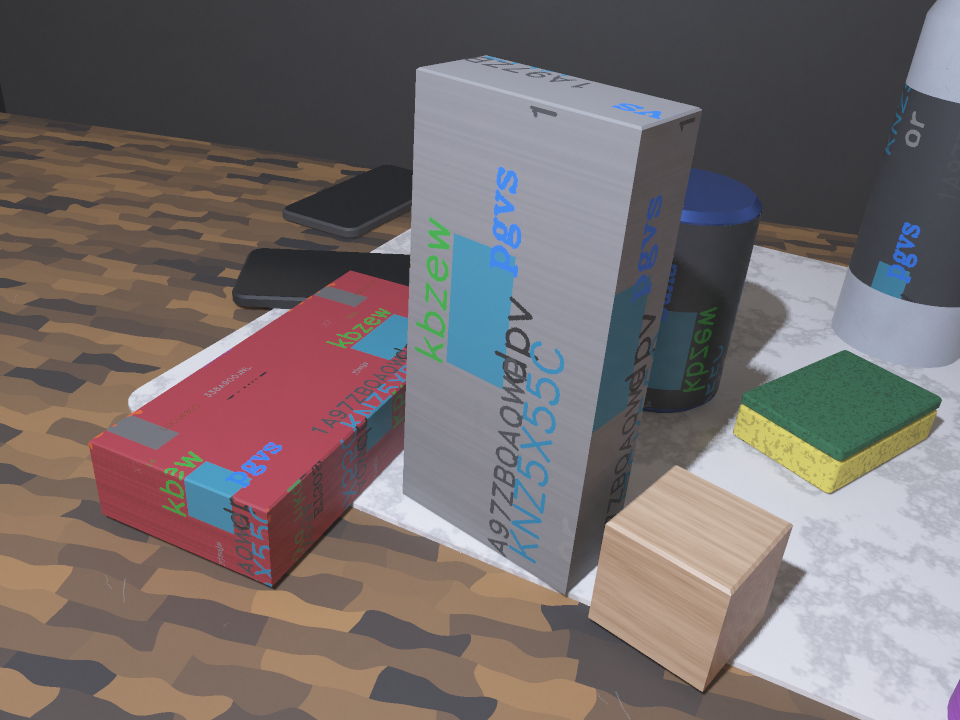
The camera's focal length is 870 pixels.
Now determine: the phone at (356,203) or the block at (687,573), which is farther from the camera?
The phone.

How much is the distance from the point at (498,457) to the phone at (356,203)?
38.0 cm.

Is the point at (446,292) less than 50 cm out from the lens?
Yes.

For the log: distance between the point at (446,292) and the block at (687,573)?
12.8 cm.

What distance is the box at (535,300) from the camera at?
29.2 cm.

